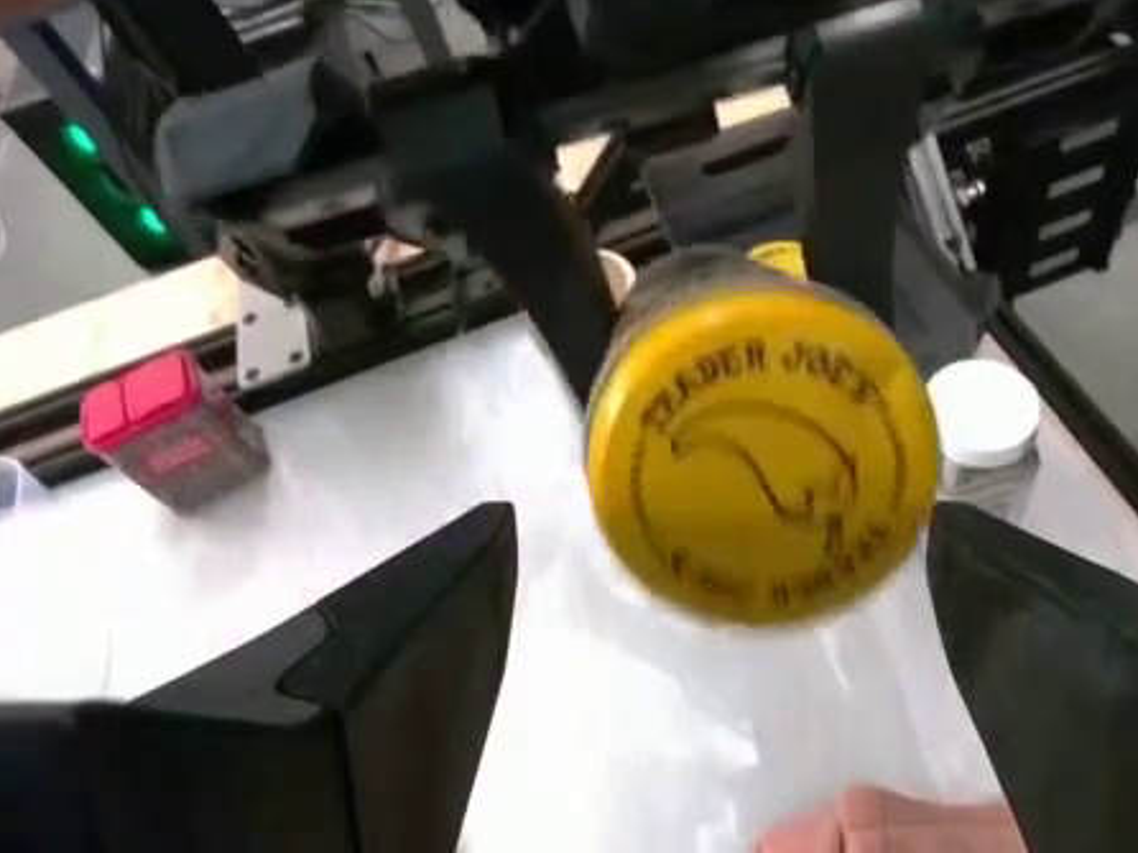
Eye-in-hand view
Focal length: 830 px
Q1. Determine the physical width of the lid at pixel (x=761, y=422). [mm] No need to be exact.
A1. 46

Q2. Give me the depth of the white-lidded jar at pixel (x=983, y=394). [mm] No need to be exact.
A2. 328

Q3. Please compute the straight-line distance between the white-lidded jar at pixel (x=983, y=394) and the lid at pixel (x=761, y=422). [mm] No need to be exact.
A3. 249

